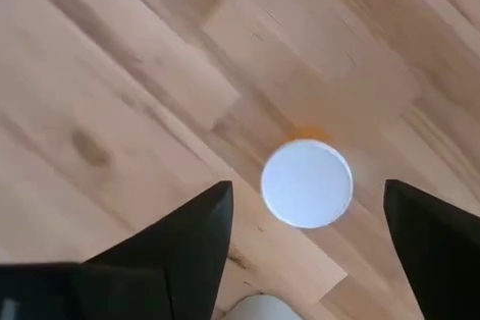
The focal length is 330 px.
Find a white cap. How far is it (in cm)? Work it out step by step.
Pixel: (306, 173)
Edge pixels: (261, 183), (352, 183)
Size in pixels = 352 − 261 = 91 px
Actual size ≈ 4.2 cm
Depth = focal length × actual size ÷ size in pixels = 330 × 4.2 ÷ 91 = 15.2 cm
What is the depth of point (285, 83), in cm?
22.1
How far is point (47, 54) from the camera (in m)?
0.234
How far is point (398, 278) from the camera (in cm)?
23.4
